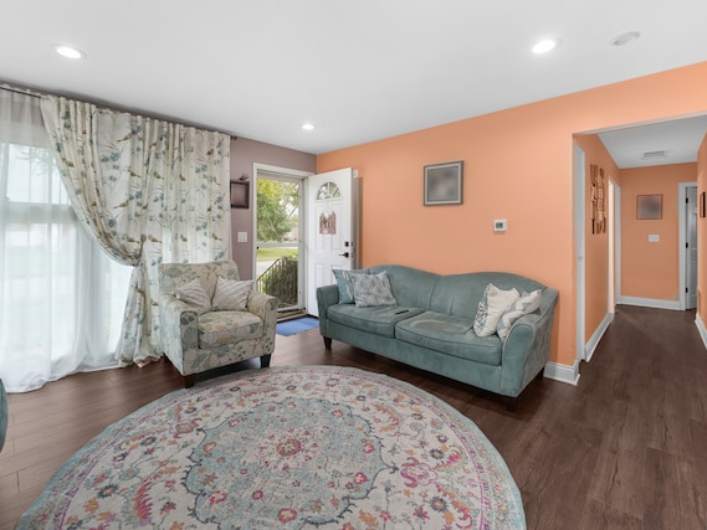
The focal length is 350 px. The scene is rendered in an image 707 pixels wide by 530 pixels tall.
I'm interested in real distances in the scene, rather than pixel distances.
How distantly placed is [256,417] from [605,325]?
465 centimetres

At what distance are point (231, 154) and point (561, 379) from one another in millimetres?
4174

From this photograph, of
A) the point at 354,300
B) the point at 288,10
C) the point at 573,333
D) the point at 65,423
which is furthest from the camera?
the point at 354,300

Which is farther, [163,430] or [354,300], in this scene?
[354,300]

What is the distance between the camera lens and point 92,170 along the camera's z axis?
3.04 m

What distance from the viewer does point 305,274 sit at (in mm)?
5335

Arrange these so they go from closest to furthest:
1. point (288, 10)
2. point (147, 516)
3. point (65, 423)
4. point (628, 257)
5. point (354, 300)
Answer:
point (147, 516)
point (288, 10)
point (65, 423)
point (354, 300)
point (628, 257)

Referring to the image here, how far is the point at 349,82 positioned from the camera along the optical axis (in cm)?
279

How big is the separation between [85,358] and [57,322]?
1.34 feet

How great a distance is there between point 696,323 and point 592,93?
393 cm

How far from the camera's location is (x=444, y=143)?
151 inches

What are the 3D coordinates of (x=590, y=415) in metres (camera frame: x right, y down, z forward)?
(1.65, 1.05, 2.47)

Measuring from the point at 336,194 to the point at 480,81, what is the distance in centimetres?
237

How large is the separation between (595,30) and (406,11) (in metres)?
1.14

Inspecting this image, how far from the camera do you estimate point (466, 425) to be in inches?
90.8

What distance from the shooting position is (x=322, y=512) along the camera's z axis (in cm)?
155

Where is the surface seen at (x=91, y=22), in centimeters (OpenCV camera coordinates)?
(-151, -140, 198)

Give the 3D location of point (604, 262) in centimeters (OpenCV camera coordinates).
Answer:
(320, -3, 454)

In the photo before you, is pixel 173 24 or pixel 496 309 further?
pixel 496 309

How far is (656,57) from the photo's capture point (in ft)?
7.83

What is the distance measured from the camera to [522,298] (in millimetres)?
2700

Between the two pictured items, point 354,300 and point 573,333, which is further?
point 354,300

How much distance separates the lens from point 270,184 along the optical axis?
502cm
